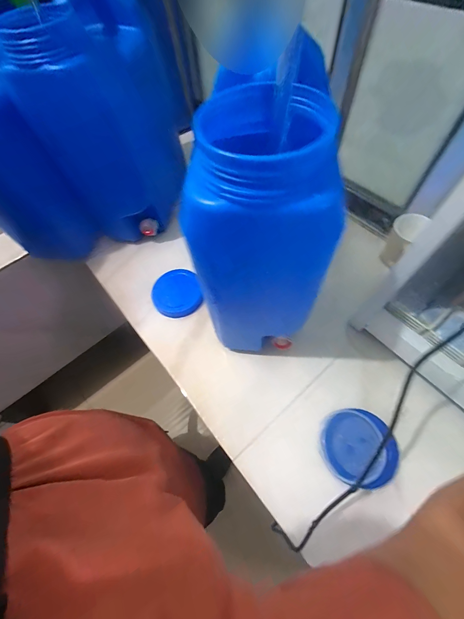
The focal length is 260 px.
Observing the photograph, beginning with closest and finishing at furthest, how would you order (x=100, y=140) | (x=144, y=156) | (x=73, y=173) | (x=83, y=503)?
1. (x=83, y=503)
2. (x=100, y=140)
3. (x=73, y=173)
4. (x=144, y=156)

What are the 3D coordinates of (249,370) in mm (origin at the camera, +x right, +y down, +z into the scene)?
(36, 124, 533)

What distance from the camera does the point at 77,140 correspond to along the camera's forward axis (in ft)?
1.890

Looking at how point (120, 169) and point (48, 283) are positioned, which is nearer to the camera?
point (120, 169)

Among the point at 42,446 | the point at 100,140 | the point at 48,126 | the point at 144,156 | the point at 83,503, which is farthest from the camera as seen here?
the point at 144,156

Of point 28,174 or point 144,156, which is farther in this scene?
point 144,156

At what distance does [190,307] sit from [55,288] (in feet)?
1.757

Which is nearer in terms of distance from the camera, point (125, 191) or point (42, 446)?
point (42, 446)

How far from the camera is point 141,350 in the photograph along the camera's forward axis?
56.72 inches

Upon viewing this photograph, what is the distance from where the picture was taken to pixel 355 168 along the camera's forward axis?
61.3cm

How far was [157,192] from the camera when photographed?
870 mm

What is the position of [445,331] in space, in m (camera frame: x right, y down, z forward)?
(0.369, 0.039, 0.453)

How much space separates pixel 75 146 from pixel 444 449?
0.952 m

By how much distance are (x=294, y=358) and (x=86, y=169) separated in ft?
2.273

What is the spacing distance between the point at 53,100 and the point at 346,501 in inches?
33.10

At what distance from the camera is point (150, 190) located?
0.847m

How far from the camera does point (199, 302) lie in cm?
58.3

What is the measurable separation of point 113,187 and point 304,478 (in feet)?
2.786

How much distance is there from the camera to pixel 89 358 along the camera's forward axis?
1346 millimetres

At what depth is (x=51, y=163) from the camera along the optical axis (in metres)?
0.612

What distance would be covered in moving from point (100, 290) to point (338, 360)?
80.5 centimetres

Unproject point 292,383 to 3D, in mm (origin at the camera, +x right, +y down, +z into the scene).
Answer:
(117, 143, 506)

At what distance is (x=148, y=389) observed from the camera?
4.970 feet
